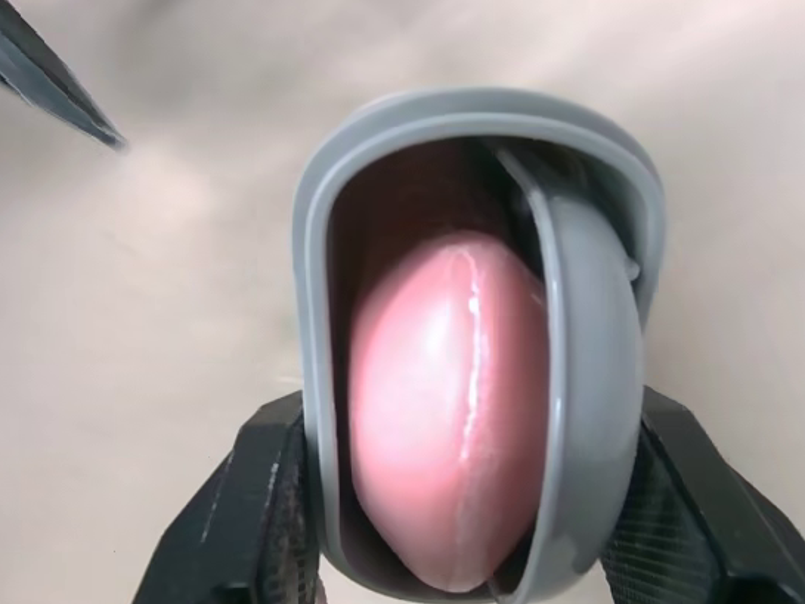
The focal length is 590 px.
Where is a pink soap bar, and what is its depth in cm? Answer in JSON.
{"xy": [449, 362], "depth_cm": 6.1}
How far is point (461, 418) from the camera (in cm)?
6.0
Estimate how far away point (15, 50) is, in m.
0.13
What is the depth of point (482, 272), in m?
0.06
